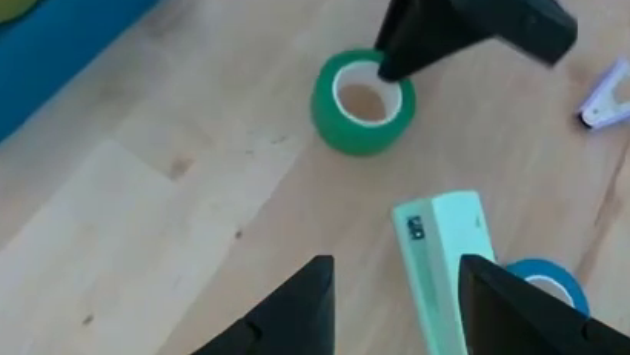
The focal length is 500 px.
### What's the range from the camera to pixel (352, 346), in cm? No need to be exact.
27

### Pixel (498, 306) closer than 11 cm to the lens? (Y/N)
Y

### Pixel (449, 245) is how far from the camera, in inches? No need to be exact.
10

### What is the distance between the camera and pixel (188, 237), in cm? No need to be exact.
27

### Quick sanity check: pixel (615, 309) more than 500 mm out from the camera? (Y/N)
N

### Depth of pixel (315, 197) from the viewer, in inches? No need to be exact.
12

